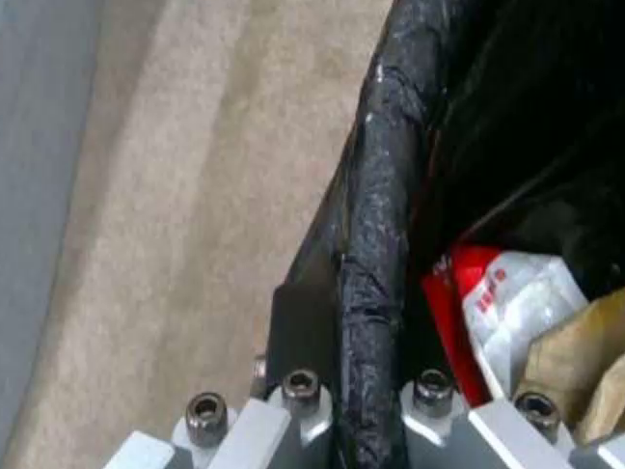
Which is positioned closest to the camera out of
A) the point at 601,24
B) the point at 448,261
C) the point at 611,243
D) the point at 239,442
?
the point at 239,442

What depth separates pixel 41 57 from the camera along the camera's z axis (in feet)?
1.627

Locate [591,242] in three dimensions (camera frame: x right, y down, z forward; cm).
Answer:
(14.5, 0.3, 24.7)

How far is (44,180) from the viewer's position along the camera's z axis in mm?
492

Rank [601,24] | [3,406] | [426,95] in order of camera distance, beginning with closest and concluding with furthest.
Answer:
1. [426,95]
2. [601,24]
3. [3,406]

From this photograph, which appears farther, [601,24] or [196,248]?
[196,248]

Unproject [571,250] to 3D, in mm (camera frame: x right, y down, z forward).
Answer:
(138, 7, 253)

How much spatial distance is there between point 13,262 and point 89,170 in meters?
0.145

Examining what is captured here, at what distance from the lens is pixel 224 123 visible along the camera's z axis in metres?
0.570

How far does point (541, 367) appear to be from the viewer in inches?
9.21

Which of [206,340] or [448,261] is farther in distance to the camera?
[206,340]

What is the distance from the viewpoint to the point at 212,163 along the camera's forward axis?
1.801 feet

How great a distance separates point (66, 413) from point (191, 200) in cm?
20.9

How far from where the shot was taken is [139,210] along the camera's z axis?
1.753ft

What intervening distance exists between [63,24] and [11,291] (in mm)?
245

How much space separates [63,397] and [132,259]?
126 mm

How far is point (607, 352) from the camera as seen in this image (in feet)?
0.736

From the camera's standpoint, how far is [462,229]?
27.1cm

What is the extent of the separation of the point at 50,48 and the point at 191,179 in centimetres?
18.4

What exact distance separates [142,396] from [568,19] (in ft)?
1.371

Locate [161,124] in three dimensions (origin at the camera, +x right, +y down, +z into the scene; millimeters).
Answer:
(-185, -101, 578)

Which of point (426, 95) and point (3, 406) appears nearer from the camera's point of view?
point (426, 95)

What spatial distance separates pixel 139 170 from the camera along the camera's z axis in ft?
1.824
